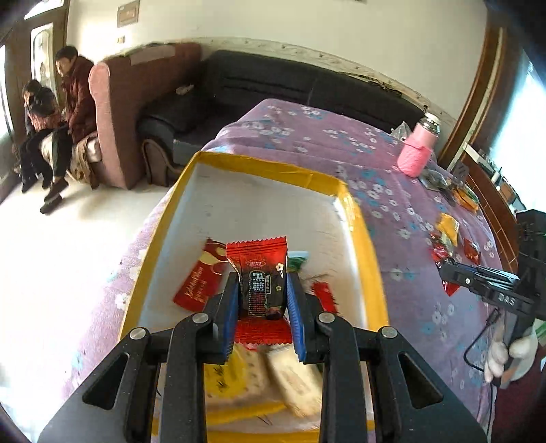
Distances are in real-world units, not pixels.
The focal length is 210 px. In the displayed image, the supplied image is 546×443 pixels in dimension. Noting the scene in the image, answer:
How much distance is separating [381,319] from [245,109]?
150.6 centimetres

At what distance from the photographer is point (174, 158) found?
1132 millimetres

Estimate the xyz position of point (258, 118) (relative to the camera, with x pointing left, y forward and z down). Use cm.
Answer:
(1.1, 47.3, -25.8)

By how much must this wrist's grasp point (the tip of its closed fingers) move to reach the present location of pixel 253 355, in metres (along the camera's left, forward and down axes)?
(0.007, 0.014, 0.072)

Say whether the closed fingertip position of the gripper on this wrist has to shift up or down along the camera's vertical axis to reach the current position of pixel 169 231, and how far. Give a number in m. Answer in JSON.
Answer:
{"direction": "up", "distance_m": 0.027}

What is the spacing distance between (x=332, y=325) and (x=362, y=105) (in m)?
1.602

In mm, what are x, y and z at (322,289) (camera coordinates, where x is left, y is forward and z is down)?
(-63, 206, 69)

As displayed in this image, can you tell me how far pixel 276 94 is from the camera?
50.23 inches

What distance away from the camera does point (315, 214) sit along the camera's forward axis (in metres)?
0.290

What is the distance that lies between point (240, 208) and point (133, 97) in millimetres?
1169

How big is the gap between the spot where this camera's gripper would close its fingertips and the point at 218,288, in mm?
75

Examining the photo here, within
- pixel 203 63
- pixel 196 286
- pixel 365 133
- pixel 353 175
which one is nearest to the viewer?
pixel 196 286

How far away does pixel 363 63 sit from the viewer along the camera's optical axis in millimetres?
1143

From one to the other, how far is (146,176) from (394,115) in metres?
1.889

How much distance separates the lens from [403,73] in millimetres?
1080

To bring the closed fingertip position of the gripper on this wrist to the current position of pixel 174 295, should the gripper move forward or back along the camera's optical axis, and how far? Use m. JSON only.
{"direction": "forward", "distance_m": 0.040}

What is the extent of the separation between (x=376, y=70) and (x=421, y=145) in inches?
53.45

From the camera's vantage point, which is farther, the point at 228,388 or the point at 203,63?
the point at 203,63

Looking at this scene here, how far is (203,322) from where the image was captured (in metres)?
0.074

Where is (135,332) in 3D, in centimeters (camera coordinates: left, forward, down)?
(4.9, 6.2, 4.2)

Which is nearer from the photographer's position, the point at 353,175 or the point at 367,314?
the point at 367,314

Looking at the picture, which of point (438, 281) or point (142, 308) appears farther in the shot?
point (438, 281)

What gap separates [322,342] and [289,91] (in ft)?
5.037

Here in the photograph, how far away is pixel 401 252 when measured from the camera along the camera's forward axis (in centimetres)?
28.0

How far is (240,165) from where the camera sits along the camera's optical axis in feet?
0.938

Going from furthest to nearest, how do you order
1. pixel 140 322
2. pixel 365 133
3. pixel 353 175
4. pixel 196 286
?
pixel 365 133
pixel 353 175
pixel 196 286
pixel 140 322

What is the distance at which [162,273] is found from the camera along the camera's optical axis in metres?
0.183
